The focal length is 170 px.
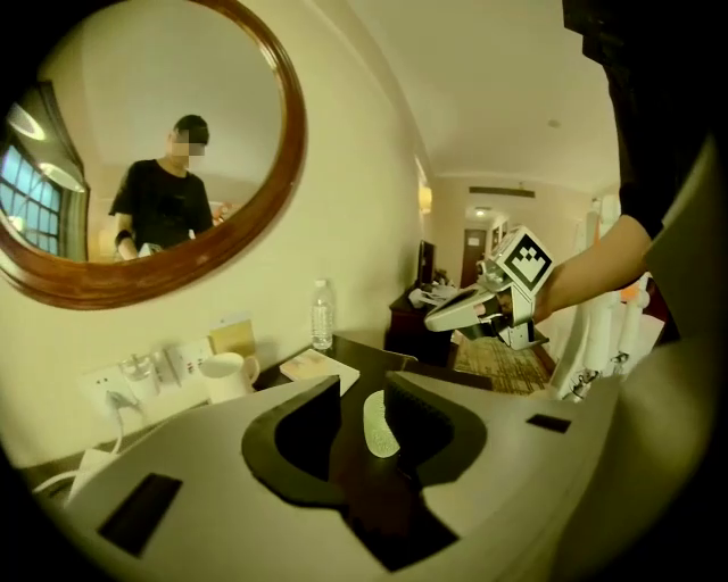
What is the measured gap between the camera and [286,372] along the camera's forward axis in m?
0.388

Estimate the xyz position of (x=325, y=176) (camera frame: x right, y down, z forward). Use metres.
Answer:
(-0.113, -0.390, 0.528)

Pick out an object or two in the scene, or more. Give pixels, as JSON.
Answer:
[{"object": "cup", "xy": [379, 423]}]

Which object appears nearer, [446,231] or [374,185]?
[374,185]

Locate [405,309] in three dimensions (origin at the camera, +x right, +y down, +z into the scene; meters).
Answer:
(0.341, 0.151, 1.219)

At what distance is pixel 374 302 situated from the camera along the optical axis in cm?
102.4

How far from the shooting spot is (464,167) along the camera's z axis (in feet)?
9.445

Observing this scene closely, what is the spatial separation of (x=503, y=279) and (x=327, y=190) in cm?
57.3

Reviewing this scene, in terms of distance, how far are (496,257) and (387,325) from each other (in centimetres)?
115.4

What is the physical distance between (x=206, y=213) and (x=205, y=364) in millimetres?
284

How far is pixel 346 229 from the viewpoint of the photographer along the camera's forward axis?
677 millimetres

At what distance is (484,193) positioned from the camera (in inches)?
123.84

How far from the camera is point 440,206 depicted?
11.860 ft

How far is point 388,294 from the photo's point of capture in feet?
4.053

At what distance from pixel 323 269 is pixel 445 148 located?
11.370 feet

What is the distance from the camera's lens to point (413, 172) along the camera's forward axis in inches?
64.83

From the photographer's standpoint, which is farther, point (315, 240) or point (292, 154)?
point (315, 240)
